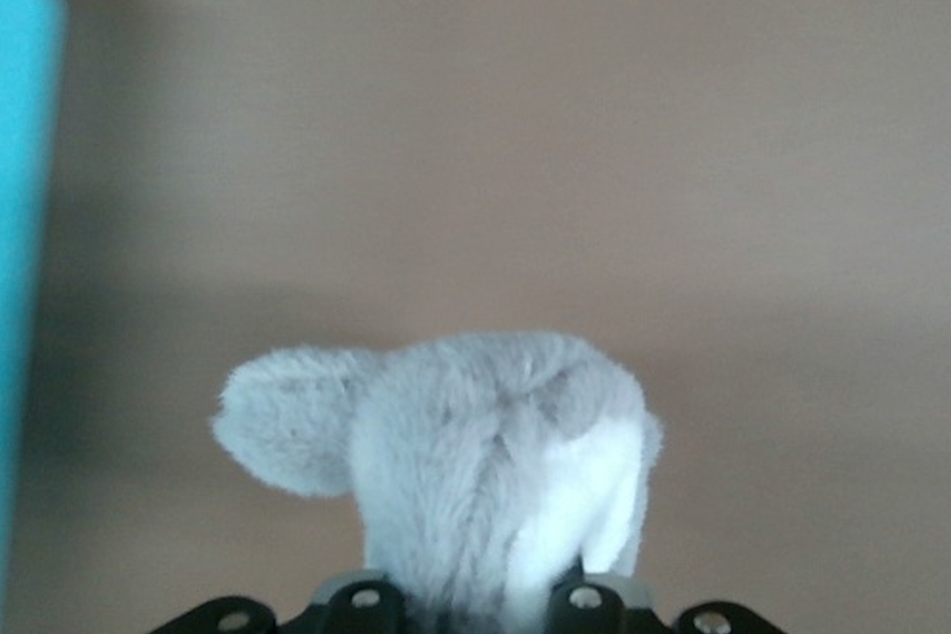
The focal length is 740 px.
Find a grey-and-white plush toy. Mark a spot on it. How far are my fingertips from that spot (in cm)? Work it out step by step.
Where the fingertips would meet: pixel (493, 570), depth ≈ 16.4 cm
Grey-and-white plush toy: pixel (492, 454), depth ≈ 14.2 cm
Forward = object depth − fingertip depth = 14.2 − 16.4 = -2.2 cm
Right of the fingertips ≈ 0.1 cm
Down from the fingertips ≈ -3.1 cm
Distance = √(forward² + right² + down²) = √((-2.2)² + 0.1² + (-3.1)²) = 3.8 cm
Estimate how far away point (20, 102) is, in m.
0.287
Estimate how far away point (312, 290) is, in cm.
33.3
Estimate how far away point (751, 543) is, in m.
0.365
